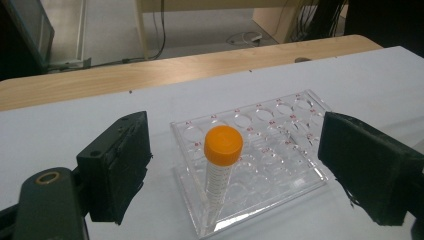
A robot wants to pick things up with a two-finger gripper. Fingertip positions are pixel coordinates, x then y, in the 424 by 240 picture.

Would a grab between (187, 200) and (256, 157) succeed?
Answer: Yes

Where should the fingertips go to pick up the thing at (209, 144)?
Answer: [[185, 161], [252, 175]]

